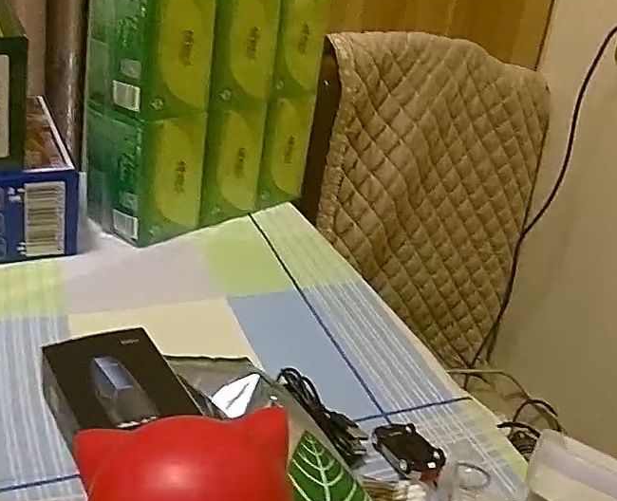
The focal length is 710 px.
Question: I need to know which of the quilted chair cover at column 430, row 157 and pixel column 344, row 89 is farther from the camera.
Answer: Looking at the quilted chair cover at column 430, row 157 and pixel column 344, row 89, the one further back is the quilted chair cover at column 430, row 157.

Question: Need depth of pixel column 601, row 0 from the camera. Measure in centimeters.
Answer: Looking through the camera, pixel column 601, row 0 is about 95.0 cm away.

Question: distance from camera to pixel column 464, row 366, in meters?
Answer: From the viewpoint of this photo, pixel column 464, row 366 is 1.165 m away.

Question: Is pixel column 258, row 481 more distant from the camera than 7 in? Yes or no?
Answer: no

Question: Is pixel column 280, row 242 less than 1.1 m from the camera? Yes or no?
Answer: yes

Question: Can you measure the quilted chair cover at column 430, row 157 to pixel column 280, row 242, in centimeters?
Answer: Between the quilted chair cover at column 430, row 157 and pixel column 280, row 242, the distance is 32.4 cm.

